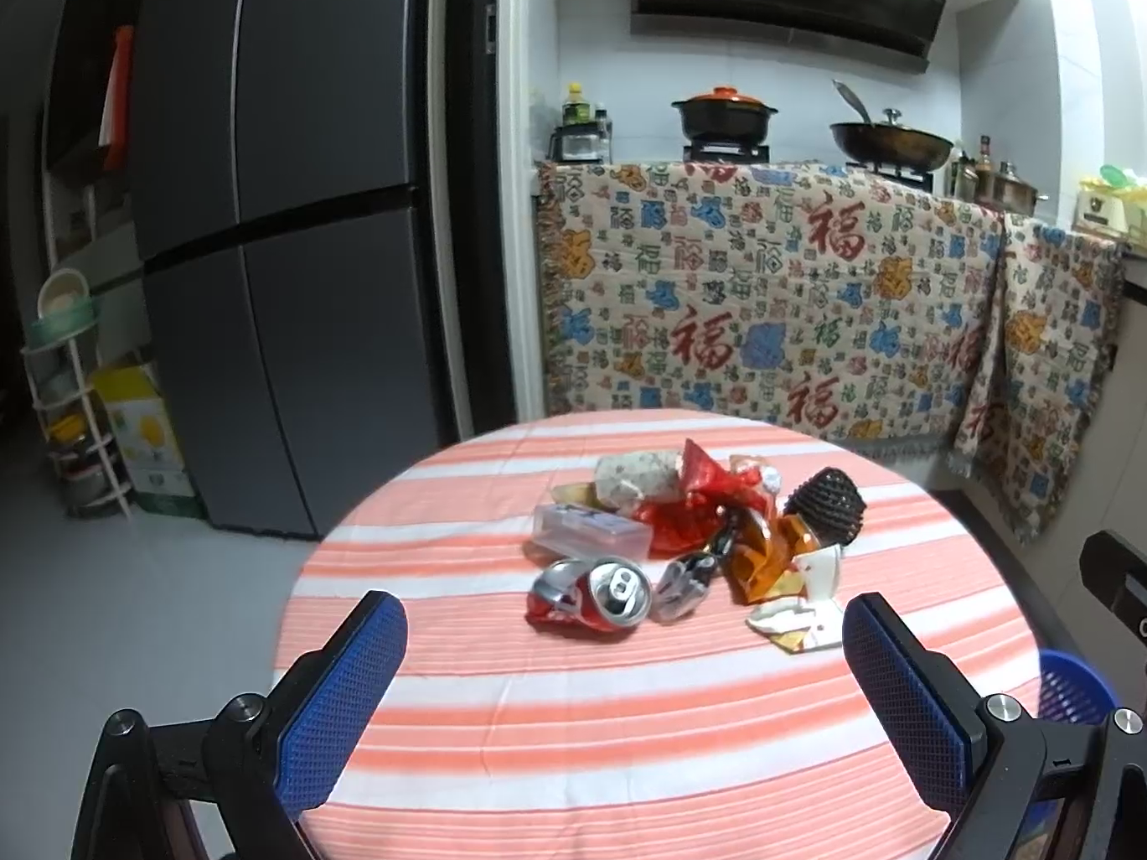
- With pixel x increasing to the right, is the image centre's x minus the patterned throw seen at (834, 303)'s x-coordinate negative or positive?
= negative
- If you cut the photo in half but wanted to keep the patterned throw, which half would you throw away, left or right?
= left
